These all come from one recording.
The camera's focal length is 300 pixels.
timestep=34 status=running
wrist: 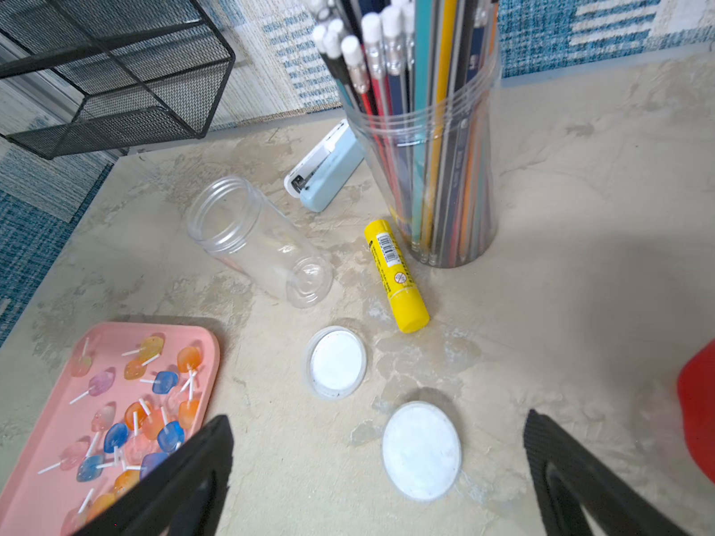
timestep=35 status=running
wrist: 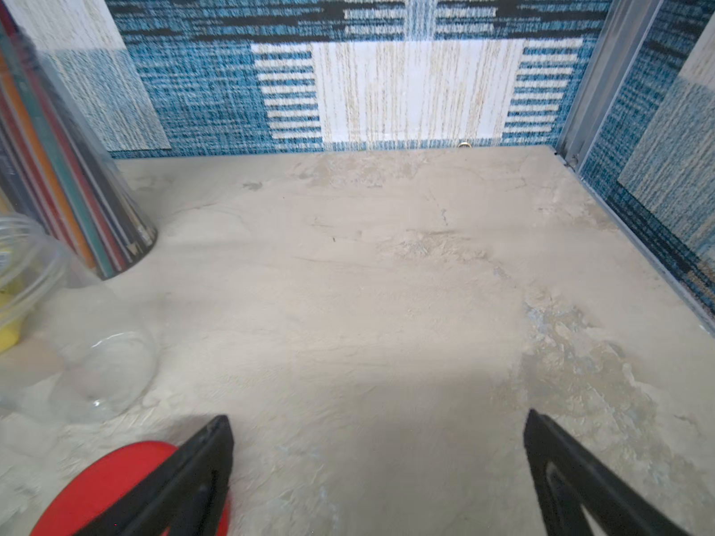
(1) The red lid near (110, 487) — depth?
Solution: approximately 149 mm
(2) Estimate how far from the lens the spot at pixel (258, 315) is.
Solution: approximately 235 mm
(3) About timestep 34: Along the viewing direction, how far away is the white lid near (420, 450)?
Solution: approximately 202 mm
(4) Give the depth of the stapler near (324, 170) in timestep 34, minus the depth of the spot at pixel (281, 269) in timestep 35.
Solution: 61 mm
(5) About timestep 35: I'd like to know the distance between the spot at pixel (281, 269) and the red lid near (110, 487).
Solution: approximately 157 mm
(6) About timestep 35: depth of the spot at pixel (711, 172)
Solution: approximately 237 mm
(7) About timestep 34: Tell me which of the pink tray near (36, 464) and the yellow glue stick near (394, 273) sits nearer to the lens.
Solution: the yellow glue stick
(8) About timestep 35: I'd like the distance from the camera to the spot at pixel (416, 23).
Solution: approximately 342 mm
